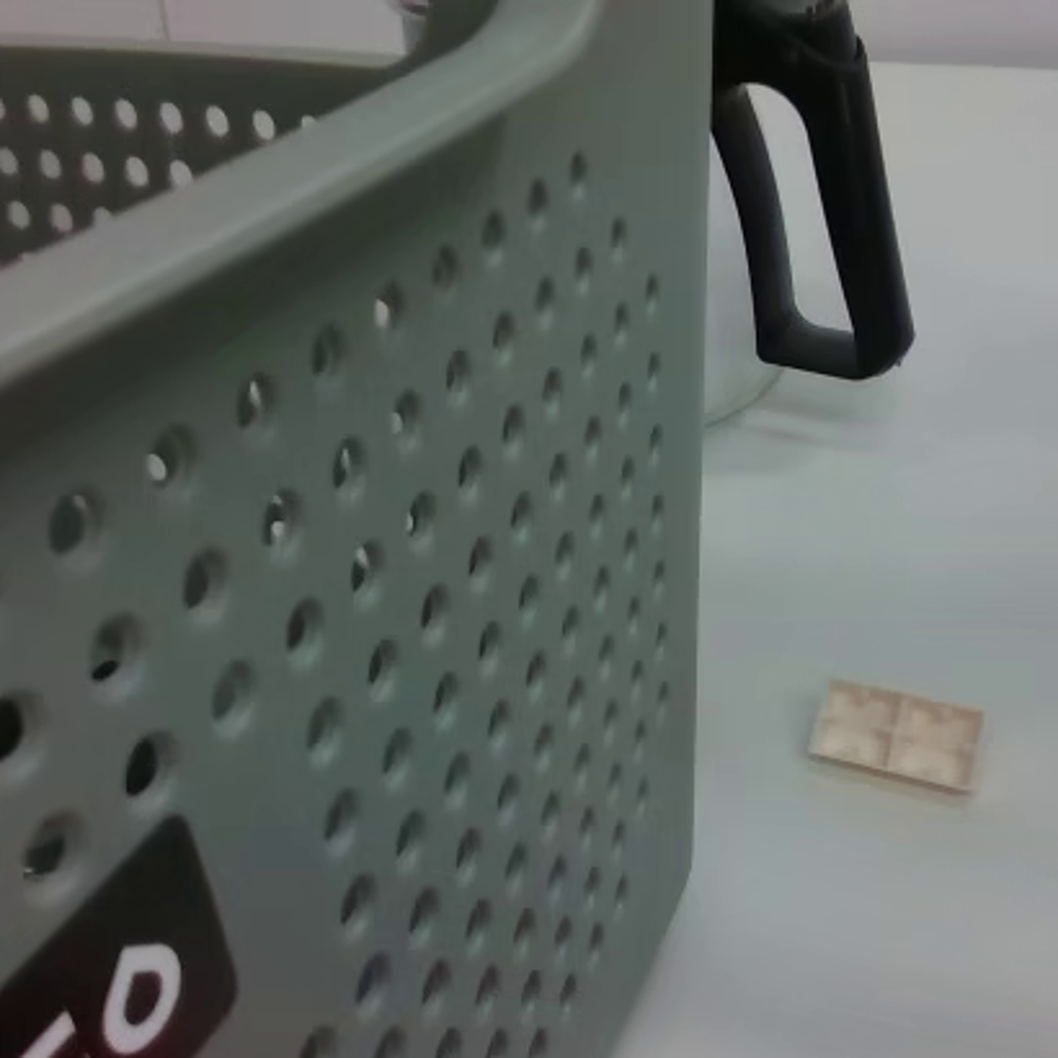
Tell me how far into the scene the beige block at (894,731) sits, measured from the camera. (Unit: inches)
~11.9 in.
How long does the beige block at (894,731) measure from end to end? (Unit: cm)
~3.2 cm.
